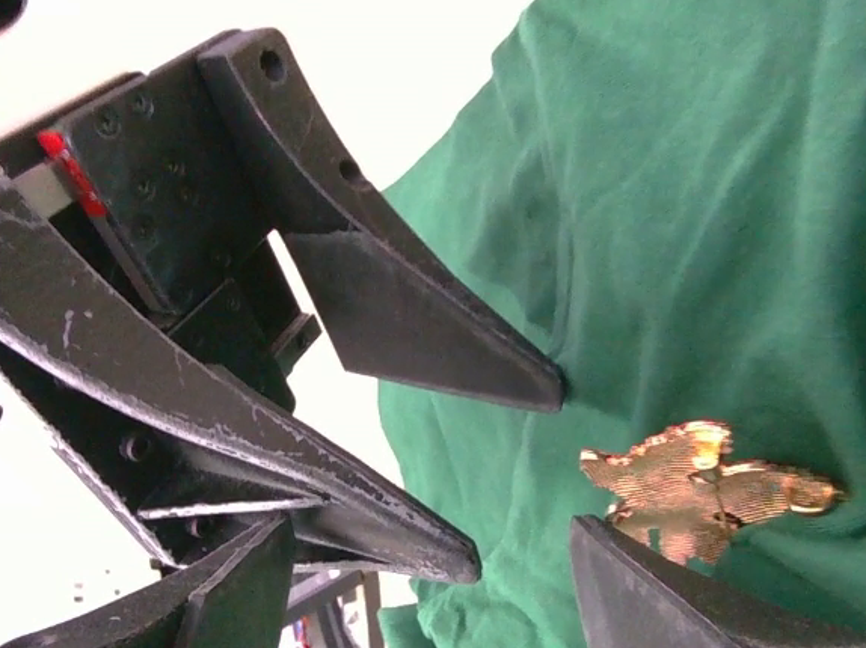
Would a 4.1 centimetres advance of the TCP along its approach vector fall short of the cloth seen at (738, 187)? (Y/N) N.
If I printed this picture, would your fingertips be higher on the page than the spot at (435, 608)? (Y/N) Y.
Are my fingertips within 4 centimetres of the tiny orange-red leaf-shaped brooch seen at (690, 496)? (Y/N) N.
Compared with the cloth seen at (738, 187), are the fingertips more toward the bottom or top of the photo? The fingertips are nearer the bottom of the photo than the cloth seen at (738, 187).
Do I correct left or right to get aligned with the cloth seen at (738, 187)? Confirmed: right.
